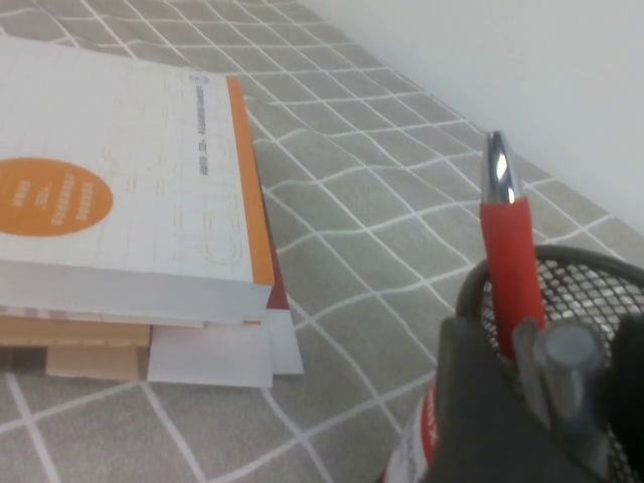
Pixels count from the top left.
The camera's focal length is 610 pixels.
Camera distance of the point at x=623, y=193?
41.9 centimeters
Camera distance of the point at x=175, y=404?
21.7 centimeters
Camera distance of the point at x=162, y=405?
21.5 centimeters
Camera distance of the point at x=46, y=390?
20.8 centimeters
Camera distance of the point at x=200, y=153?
27.1 centimeters
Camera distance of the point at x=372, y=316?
28.1 centimeters
